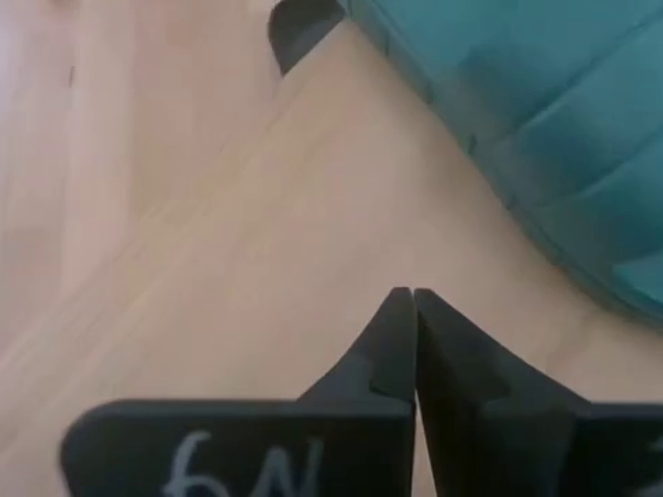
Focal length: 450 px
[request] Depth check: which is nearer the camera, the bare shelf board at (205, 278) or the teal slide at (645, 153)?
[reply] teal slide
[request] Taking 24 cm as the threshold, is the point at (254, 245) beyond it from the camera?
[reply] No
